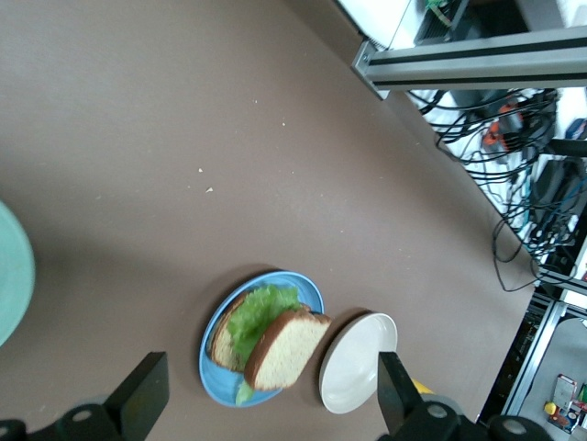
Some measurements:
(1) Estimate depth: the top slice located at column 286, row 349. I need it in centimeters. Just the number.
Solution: 46.3
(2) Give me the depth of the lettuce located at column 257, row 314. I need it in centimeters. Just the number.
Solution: 46.2
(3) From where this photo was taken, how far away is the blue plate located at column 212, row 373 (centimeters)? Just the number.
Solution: 46.4
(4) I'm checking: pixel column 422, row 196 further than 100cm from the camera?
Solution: No.
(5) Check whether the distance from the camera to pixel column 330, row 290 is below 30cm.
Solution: No.
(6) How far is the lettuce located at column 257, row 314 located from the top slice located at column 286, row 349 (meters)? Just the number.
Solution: 0.060
